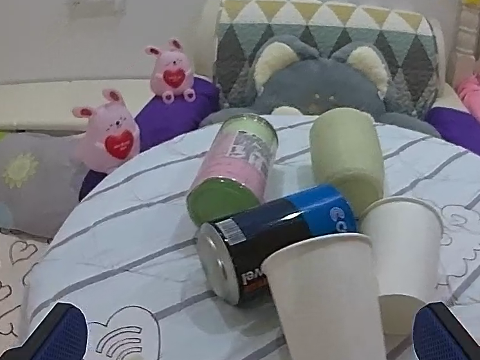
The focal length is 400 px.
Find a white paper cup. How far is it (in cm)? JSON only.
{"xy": [331, 313], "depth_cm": 21.3}
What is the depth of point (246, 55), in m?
1.06
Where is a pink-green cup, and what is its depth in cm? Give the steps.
Position in the image: (234, 168)
Edges: (203, 161), (265, 188)
Size in the image = sqrt((265 - 203)^2 + (188 - 161)^2) = 68 px
Real size ≈ 5.9 cm
Depth = focal length * real size / size in the image = 400 * 5.9 / 68 = 34.7 cm
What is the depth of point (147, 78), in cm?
137.7
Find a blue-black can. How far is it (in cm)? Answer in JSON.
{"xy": [276, 236], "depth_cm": 26.7}
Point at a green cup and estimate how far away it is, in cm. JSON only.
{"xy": [347, 158], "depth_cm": 35.0}
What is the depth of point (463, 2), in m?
1.00
